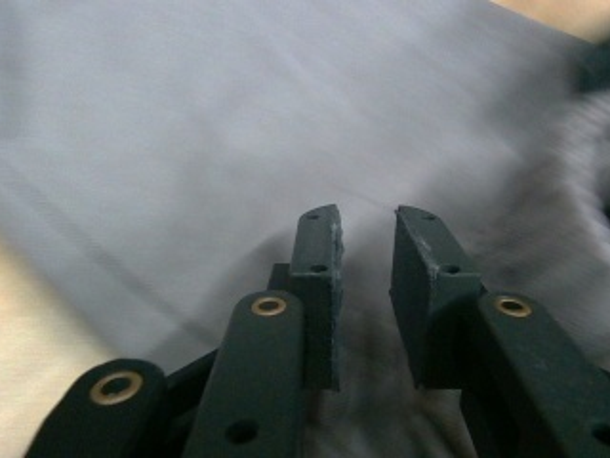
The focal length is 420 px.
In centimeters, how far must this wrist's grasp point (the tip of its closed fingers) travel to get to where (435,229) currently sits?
2.8

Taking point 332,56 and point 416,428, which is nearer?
point 416,428

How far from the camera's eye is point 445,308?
0.074 metres

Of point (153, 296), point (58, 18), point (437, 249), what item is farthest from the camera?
point (58, 18)

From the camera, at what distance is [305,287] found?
7.5 centimetres

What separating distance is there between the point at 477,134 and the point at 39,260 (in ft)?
0.490

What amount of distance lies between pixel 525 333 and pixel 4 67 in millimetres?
175

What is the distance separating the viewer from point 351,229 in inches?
4.84

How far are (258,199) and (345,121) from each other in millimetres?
50

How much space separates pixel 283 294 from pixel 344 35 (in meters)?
0.143

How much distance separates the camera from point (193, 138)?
145 millimetres

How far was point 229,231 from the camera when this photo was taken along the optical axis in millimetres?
130

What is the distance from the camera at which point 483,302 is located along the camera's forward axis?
70mm

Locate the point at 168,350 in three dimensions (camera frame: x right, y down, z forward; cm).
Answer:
(-3.5, 3.2, 11.0)

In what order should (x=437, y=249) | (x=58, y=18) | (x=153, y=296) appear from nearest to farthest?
(x=437, y=249)
(x=153, y=296)
(x=58, y=18)

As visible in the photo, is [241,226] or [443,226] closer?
[443,226]

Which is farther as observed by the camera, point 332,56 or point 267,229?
point 332,56

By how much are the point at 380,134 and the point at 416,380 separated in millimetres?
98

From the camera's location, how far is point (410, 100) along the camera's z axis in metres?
0.163

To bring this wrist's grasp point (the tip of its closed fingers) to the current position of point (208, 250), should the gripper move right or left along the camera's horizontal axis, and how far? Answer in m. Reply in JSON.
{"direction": "left", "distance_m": 0.045}

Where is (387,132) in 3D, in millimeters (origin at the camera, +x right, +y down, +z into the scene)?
(31, -36, 154)

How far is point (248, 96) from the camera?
157 millimetres

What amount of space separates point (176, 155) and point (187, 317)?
0.184 ft

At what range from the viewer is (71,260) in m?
0.118

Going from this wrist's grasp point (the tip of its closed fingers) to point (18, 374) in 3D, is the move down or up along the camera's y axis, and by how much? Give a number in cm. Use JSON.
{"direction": "down", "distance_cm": 2.7}

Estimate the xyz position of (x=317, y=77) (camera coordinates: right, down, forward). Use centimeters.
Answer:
(0.5, -6.1, 16.6)

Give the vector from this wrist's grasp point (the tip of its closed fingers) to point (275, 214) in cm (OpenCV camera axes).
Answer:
(-2.5, -1.2, 1.2)
